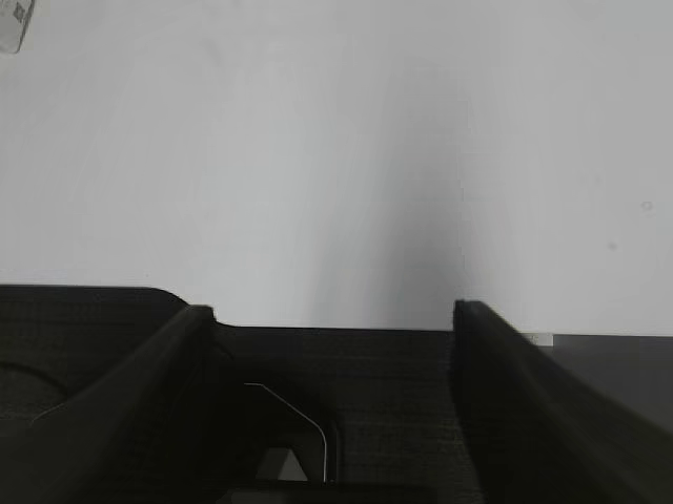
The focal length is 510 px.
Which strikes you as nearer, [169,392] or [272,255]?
[169,392]

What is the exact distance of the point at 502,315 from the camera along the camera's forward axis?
32.5 centimetres

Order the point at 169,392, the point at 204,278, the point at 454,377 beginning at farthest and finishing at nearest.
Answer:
the point at 204,278 > the point at 454,377 > the point at 169,392

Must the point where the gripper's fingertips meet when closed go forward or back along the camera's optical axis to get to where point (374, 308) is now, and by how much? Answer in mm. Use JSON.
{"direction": "forward", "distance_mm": 204}

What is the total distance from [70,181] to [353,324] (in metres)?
0.21

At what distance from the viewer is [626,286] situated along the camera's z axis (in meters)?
0.33

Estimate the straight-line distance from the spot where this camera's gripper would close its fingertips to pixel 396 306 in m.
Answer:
0.21

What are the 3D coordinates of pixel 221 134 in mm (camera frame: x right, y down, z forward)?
(-79, -66, 347)

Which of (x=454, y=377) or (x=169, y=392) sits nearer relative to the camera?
(x=169, y=392)

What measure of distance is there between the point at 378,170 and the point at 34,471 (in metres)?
0.29

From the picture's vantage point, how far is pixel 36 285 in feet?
1.09

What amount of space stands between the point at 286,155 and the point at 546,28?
198 mm

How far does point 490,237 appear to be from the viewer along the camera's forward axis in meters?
0.33

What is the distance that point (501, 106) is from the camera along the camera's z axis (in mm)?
347

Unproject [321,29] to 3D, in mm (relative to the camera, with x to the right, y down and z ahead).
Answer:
(-12, -141, 359)

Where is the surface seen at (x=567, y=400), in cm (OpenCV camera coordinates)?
(3.5, 2.5, 7.9)

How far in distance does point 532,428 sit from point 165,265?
0.29 meters

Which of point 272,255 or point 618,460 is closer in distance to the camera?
point 618,460

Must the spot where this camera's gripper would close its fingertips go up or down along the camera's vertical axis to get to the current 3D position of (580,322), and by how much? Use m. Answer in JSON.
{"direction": "down", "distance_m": 0.031}

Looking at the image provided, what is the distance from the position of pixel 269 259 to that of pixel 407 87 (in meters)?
0.15

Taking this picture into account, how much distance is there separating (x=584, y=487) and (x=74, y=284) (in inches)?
13.09

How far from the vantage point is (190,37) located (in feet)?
1.18

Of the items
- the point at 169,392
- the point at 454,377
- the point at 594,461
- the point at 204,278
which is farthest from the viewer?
the point at 204,278

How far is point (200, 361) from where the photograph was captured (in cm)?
10.8

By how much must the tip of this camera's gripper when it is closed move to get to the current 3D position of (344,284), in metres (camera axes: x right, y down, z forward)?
(0.005, 0.007, 0.207)

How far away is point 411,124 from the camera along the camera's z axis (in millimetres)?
346

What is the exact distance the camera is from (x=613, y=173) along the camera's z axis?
0.34 m
